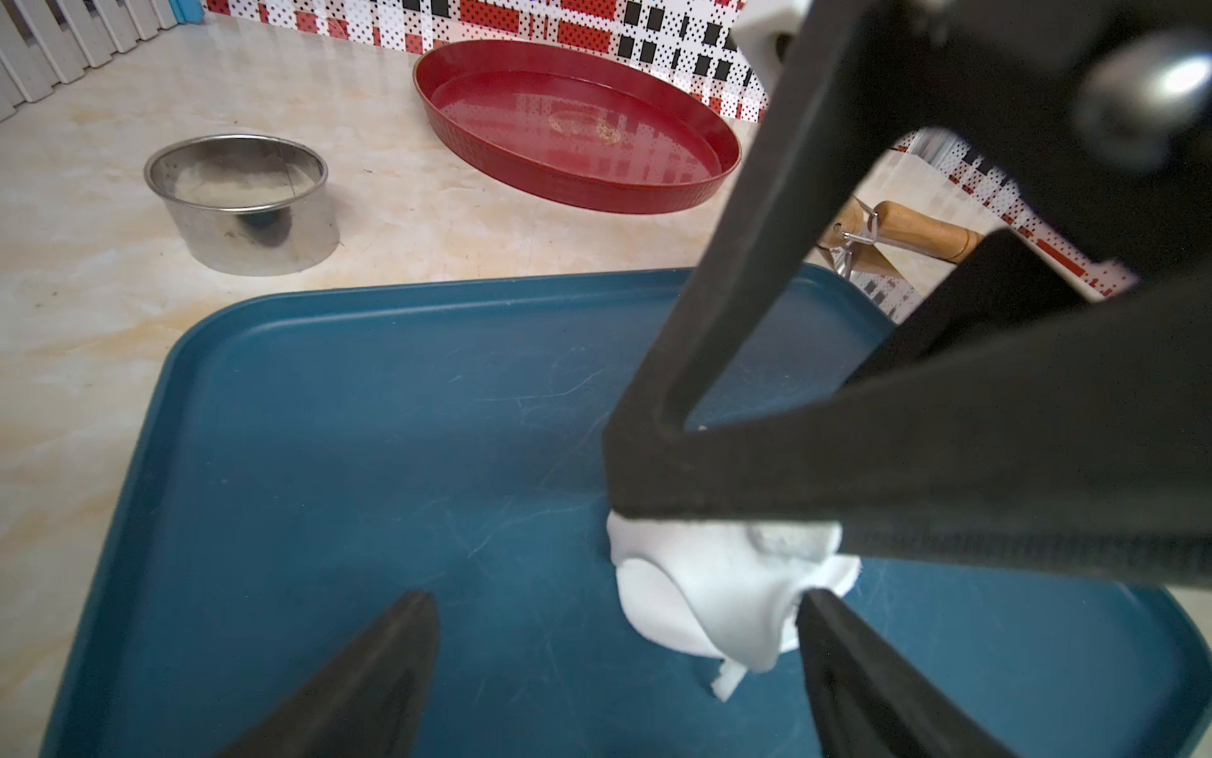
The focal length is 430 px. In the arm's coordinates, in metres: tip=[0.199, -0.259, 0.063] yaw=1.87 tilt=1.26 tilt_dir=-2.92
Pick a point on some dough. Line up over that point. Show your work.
Dough: at (714, 590)
Spot straight below the gripper: (612, 614)
Gap right in the image ≈ 0.022 m
Gap up in the image ≈ 0.005 m
Image right, in the arm's axes = (cos(yaw), sin(yaw)) = (cos(1.87), sin(1.87)) = (-0.295, 0.956)
Image up, in the arm's axes = (-sin(yaw), cos(yaw)) = (-0.956, -0.295)
Move = gap right × image right + gap up × image up = 0.022 × (-0.295, 0.956) + 0.005 × (-0.956, -0.295) = (-0.011, 0.020) m
New position = tip + move = (0.199, -0.259) + (-0.011, 0.020) = (0.188, -0.239) m
Length of the move = √((-0.011)² + 0.020²) = 0.023 m
Lined up before the move (within 0.02 m)? 0.023 ≥ 0.02, so no
